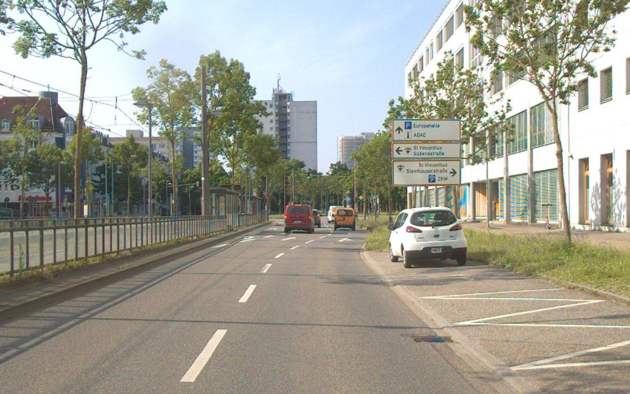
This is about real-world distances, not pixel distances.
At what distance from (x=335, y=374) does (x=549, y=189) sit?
119ft

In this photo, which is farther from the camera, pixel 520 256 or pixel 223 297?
pixel 520 256

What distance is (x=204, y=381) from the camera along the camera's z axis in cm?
684

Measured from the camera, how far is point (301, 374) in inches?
284

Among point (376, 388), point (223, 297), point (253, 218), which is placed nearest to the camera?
point (376, 388)

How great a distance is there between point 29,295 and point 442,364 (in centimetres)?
711

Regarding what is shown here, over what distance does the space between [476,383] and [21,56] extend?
14.3 metres

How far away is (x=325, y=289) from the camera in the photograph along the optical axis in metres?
15.1

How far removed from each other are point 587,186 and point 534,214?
8295 mm

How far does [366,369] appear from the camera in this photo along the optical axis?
24.8 ft

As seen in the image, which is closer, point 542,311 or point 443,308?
point 542,311

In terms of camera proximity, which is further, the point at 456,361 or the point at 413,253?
the point at 413,253

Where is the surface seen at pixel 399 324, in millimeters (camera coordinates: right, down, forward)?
(1177, 1692, 10618)

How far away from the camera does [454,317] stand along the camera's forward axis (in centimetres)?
1118

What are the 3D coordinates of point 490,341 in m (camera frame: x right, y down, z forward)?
(2.12, 1.67, 9.23)

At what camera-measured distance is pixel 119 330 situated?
9581mm

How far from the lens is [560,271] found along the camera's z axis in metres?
15.3

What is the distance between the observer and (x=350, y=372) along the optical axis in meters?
7.44

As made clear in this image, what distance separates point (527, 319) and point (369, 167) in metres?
58.9

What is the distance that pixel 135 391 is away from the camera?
252 inches

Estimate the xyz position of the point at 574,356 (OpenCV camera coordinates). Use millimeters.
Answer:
(2689, 1580, 7925)

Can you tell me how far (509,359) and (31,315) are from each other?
6.61 meters

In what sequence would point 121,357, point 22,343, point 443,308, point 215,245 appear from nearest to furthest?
point 121,357
point 22,343
point 443,308
point 215,245
